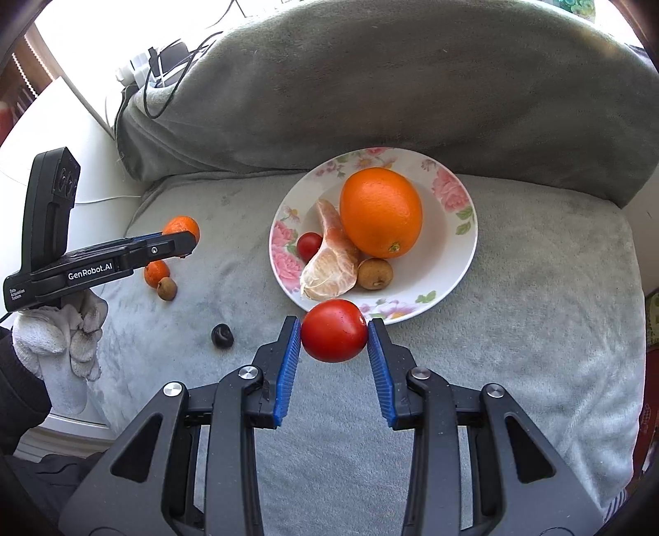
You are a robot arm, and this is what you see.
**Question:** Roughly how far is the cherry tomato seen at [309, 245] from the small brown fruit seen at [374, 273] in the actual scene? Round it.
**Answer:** 6 centimeters

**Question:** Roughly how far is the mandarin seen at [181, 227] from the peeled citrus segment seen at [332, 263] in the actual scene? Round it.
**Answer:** 13 centimeters

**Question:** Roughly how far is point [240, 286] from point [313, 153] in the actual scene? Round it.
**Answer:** 17 centimeters

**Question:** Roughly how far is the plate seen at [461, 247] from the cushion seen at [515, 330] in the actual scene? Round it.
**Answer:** 8 centimeters

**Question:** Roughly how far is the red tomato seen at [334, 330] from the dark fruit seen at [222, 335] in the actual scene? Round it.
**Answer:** 16 centimeters

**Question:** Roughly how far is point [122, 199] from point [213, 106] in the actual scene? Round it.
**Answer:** 37 centimeters

